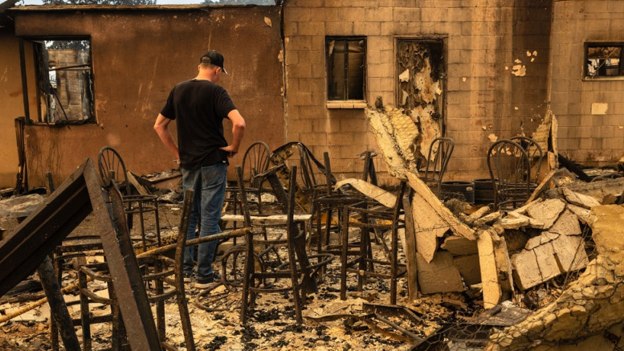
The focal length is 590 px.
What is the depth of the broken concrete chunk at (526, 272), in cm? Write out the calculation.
Endpoints: (522, 250), (533, 286)
True size: about 30.2 cm
Size in the image = sqrt((533 - 522)^2 + (286 - 250)^2) = 38 px
Depth = focal length * true size / size in the image = 590 * 30.2 / 38 = 468.9 cm
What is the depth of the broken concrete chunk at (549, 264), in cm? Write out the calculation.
Endpoints: (540, 245), (552, 278)
True size: about 26.9 cm
Size in the image = sqrt((552 - 540)^2 + (278 - 245)^2) = 35 px
Depth = focal length * true size / size in the image = 590 * 26.9 / 35 = 453.5 cm
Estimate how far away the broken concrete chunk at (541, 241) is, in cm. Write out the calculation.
Endpoints: (524, 247), (559, 234)
True size: about 29.5 cm
Size in the image = sqrt((559 - 524)^2 + (247 - 234)^2) = 37 px
Depth = focal length * true size / size in the image = 590 * 29.5 / 37 = 470.4 cm
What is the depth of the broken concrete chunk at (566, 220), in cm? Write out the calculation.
Endpoints: (548, 229), (581, 230)
True size: about 26.5 cm
Size in the image = sqrt((581 - 548)^2 + (230 - 229)^2) = 33 px
Depth = focal length * true size / size in the image = 590 * 26.5 / 33 = 473.8 cm
